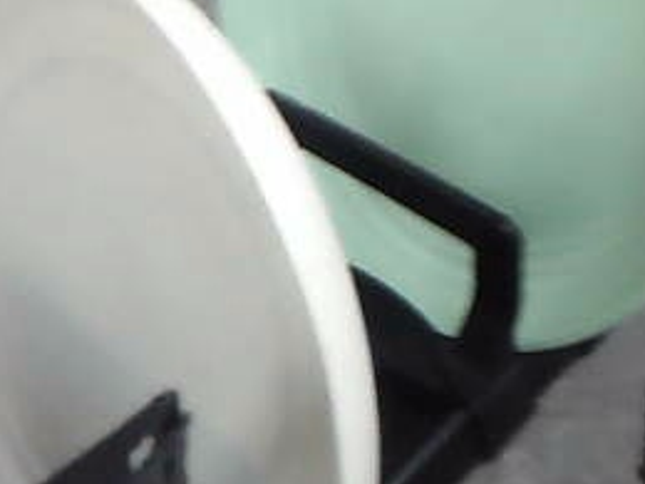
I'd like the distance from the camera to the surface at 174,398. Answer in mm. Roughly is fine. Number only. 134
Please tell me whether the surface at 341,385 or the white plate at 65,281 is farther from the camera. white plate at 65,281
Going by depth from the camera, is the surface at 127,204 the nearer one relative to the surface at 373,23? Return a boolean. true
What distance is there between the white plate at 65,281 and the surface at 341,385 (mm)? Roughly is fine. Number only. 118
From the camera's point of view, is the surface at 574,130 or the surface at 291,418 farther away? surface at 574,130
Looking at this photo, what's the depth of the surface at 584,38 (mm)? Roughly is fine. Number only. 334
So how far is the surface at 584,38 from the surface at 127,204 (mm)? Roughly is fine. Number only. 148
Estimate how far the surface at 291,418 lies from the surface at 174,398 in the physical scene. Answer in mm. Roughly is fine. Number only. 112
